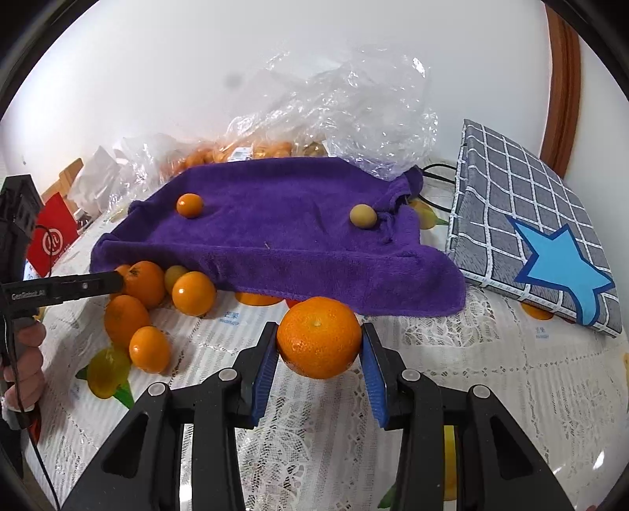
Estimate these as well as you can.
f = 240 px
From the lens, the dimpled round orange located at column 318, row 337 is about 10.0 cm away.
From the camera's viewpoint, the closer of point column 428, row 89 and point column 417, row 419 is point column 417, row 419.
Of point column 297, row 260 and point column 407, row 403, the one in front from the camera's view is point column 407, row 403.
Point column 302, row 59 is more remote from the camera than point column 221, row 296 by 15.1 cm.
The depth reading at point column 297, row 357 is 9.9 cm.
